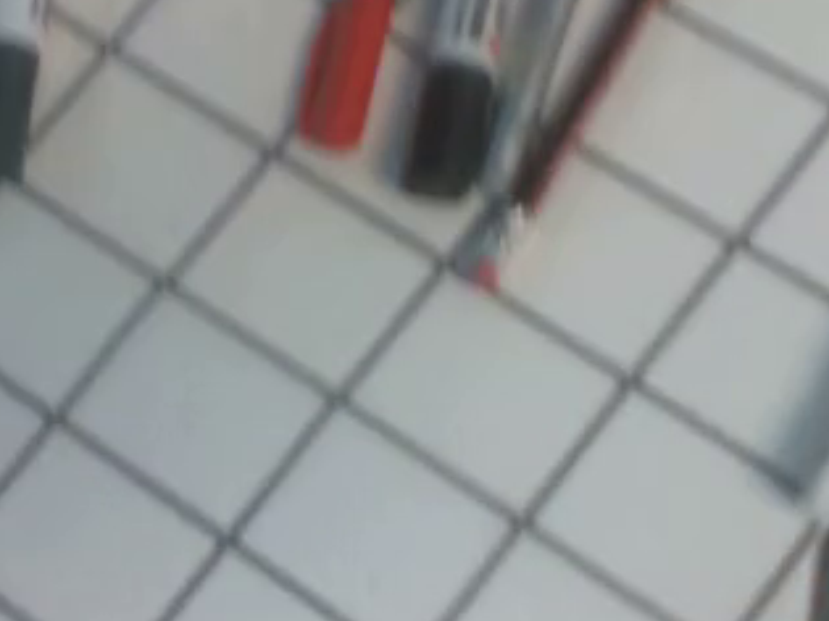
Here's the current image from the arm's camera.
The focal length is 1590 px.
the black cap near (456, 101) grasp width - 1.7cm.
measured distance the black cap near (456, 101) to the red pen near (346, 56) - 2.8cm.
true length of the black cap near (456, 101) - 3.1cm.
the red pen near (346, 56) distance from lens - 36.0cm.
